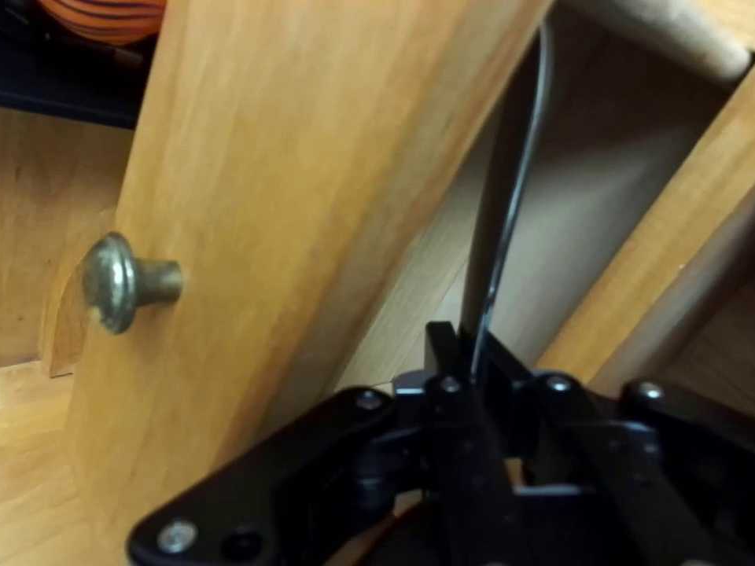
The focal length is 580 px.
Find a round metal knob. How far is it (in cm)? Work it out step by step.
Pixel: (127, 281)
Opposite edges: (103, 237), (143, 304)
Span in the image = √((143 - 103)² + (304 - 237)²) = 78 px
Real span ≈ 1.6 cm
Distance from the camera = focal length × real span / span in the image = 580 × 1.6 / 78 = 11.9 cm
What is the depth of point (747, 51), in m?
0.144
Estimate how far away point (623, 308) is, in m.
0.175
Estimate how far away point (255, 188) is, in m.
0.108
